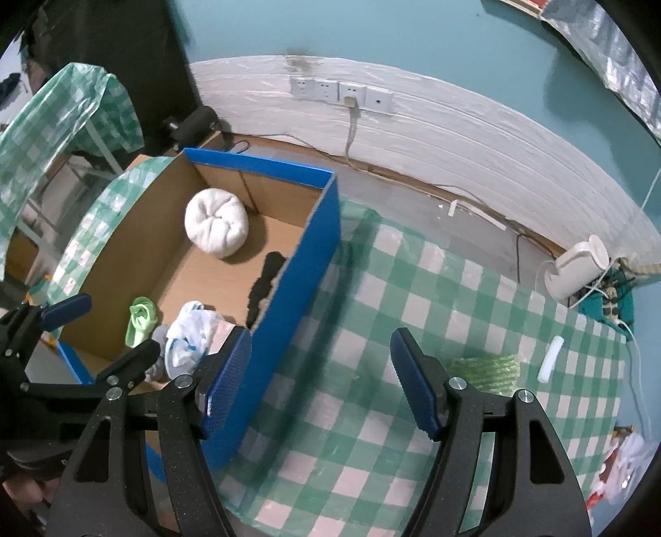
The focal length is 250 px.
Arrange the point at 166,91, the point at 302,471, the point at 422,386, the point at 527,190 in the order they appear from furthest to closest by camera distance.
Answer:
the point at 166,91 → the point at 527,190 → the point at 302,471 → the point at 422,386

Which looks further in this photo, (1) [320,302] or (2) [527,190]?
(2) [527,190]

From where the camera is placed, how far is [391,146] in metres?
0.742

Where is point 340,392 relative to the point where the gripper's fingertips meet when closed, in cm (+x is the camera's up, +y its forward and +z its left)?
(-8.8, 10.3, -1.9)

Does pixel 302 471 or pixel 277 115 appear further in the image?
pixel 277 115

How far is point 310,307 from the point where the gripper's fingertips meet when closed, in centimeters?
14.4

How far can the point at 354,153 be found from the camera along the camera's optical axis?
84.2cm

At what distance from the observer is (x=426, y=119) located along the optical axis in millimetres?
596

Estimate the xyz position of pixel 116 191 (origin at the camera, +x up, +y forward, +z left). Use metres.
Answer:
(0.164, 0.402, 0.437)

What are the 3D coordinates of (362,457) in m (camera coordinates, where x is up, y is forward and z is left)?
(-0.197, 0.207, -0.045)

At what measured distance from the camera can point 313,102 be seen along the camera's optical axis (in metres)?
0.716

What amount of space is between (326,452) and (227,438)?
0.100 meters

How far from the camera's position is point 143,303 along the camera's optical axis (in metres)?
0.274

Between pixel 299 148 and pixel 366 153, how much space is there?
272mm

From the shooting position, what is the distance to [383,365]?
9.81 inches

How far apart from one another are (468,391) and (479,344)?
9.58 inches

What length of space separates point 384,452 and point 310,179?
0.291m

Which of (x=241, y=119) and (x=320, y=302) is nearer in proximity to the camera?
(x=320, y=302)

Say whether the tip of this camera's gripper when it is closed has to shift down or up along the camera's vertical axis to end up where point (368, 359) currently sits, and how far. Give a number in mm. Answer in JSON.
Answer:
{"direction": "down", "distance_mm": 59}

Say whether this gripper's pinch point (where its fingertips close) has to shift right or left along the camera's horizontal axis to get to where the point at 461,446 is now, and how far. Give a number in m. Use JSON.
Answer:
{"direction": "right", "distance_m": 0.036}

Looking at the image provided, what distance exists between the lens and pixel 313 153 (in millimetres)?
915

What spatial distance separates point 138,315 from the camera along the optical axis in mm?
263

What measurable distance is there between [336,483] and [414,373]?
214 millimetres

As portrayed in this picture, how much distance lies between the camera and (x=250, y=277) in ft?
1.004

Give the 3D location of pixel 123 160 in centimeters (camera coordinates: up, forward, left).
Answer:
(41.2, 69.7, 75.0)

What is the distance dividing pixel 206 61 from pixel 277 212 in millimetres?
893

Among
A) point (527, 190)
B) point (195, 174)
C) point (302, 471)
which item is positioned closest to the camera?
point (302, 471)
